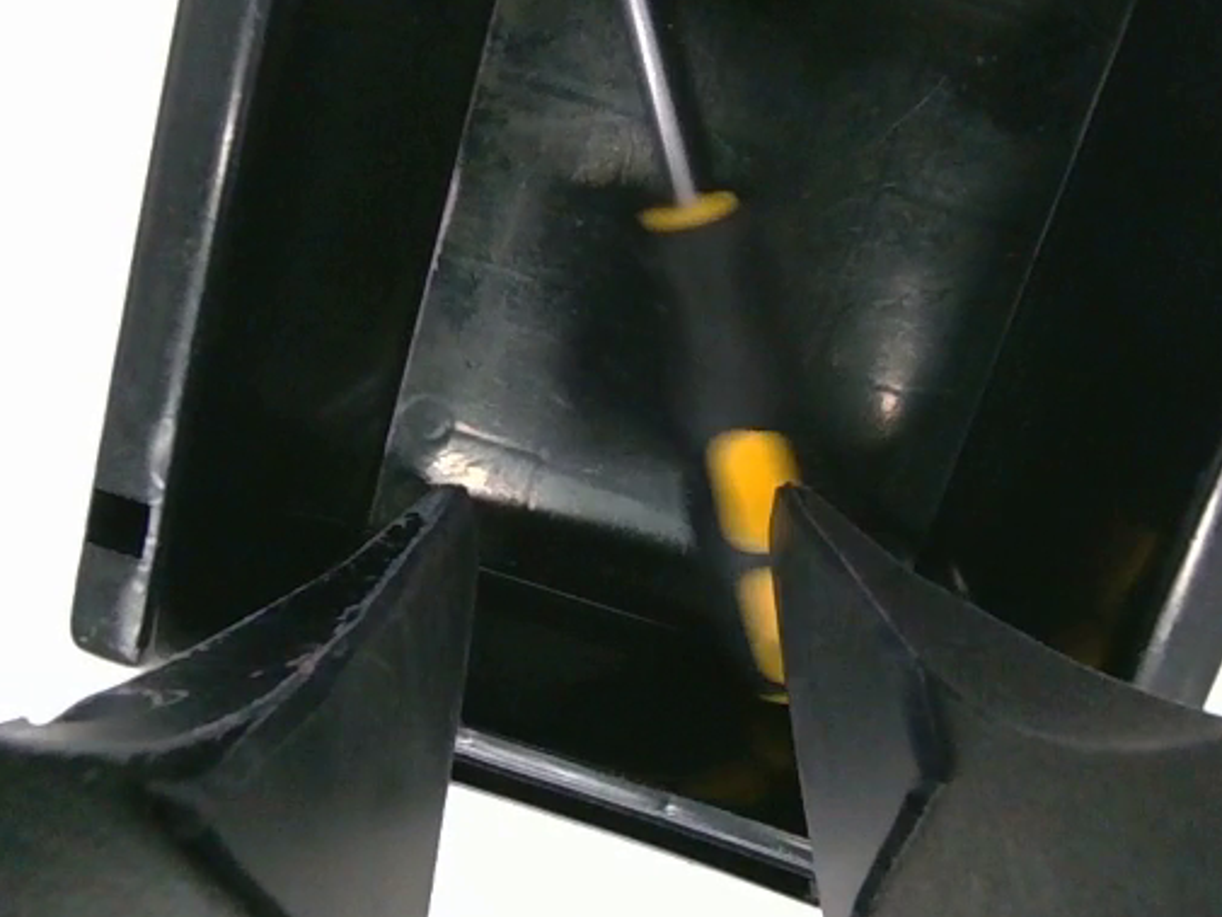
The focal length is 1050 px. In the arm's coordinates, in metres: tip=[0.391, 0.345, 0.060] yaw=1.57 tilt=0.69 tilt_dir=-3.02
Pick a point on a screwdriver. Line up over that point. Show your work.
Screwdriver: at (729, 419)
Going straight down, the gripper lands at: (648, 444)
Offset right in the image ≈ 0.014 m
Offset up in the image ≈ 0.005 m
Image right, in the arm's axes = (cos(yaw), sin(yaw)) = (cos(1.57), sin(1.57)) = (0.001, 1.000)
Image up, in the arm's axes = (-sin(yaw), cos(yaw)) = (-1.000, 0.001)
Move = offset right * image right + offset up * image up = 0.014 * (0.001, 1.000) + 0.005 * (-1.000, 0.001) = (-0.005, 0.014) m
New position = tip + move = (0.391, 0.345) + (-0.005, 0.014) = (0.386, 0.359) m
Length of the move = sqrt((-0.005)^2 + 0.014^2) = 0.015 m
Lined up already (within 0.02 m)? 0.015 < 0.02, so yes
